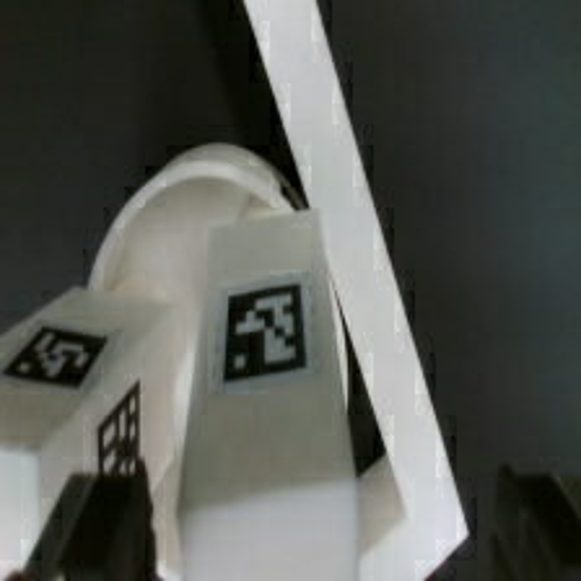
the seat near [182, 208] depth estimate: 15.9 centimeters.
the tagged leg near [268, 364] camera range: 9.6 centimeters.
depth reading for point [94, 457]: 10.7 centimeters.
